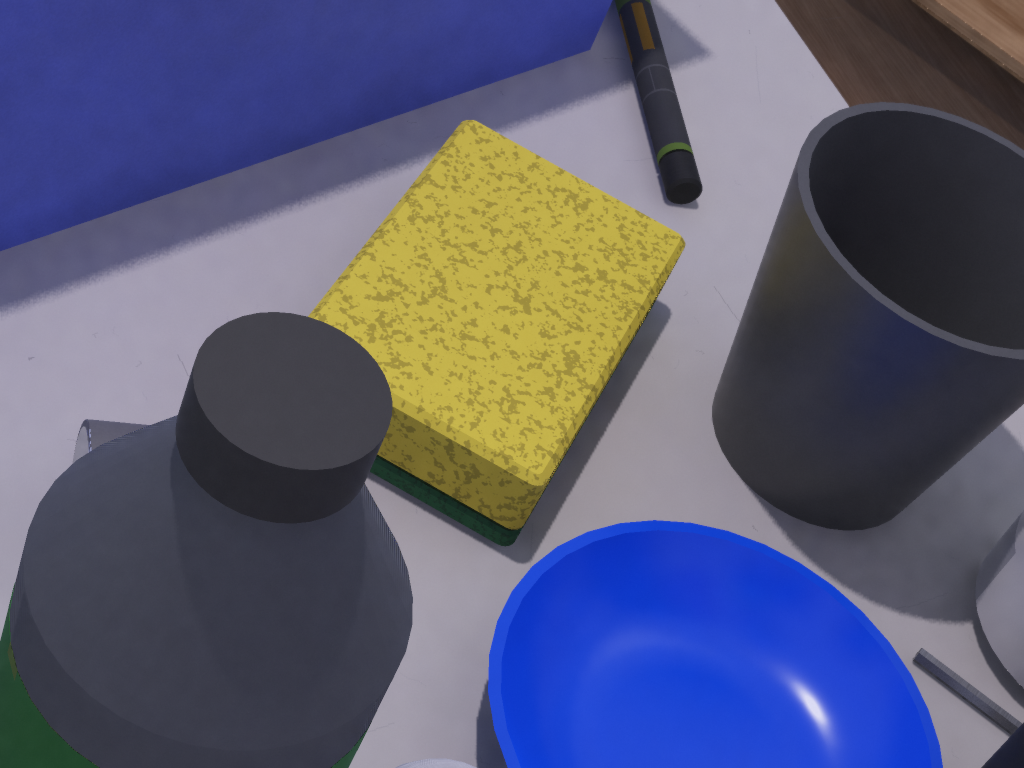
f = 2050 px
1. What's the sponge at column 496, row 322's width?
71 millimetres
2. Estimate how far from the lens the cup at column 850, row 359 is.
493 millimetres
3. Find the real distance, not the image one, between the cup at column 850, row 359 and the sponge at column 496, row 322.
89 millimetres
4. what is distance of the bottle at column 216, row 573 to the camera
306 millimetres
